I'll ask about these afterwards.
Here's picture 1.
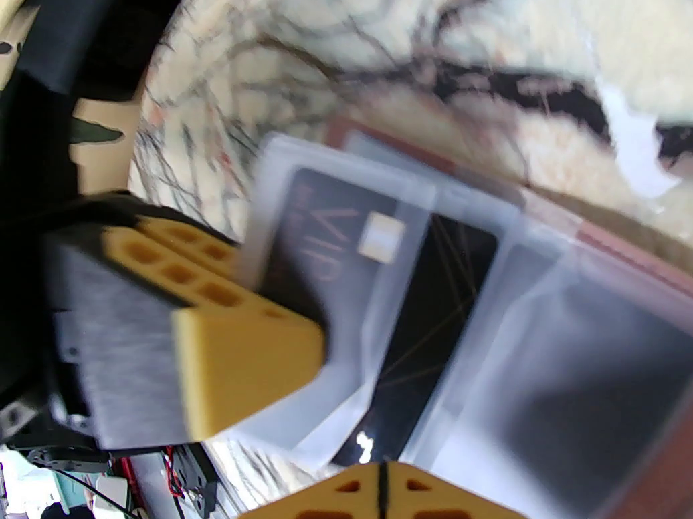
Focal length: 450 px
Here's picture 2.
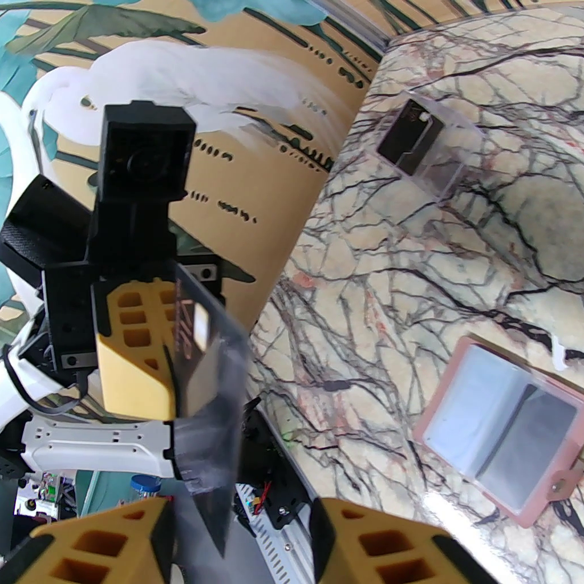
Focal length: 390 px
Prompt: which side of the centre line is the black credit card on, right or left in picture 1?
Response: right

